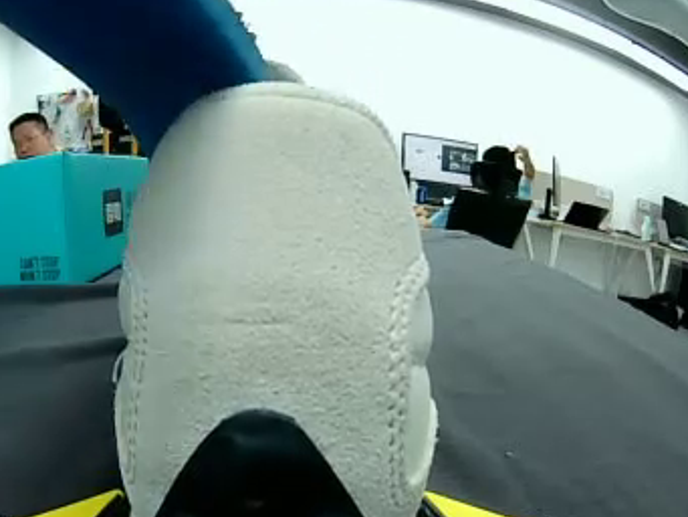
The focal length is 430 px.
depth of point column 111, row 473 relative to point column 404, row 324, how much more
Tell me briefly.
49 mm more distance.
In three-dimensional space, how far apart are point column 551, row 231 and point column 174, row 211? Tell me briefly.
Approximately 3421 mm.
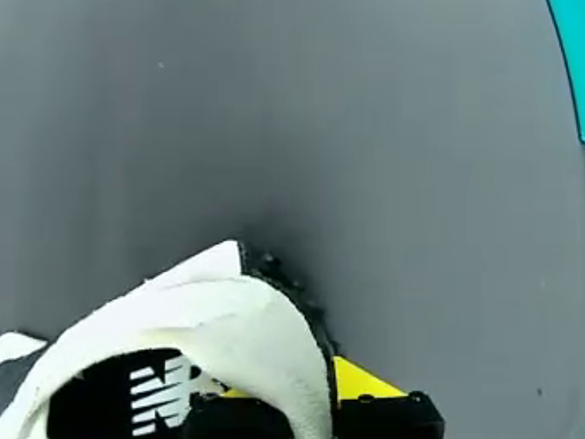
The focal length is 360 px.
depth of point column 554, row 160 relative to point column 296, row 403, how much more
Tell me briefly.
106 mm more distance.
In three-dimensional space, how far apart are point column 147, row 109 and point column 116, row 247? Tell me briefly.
Approximately 77 mm.
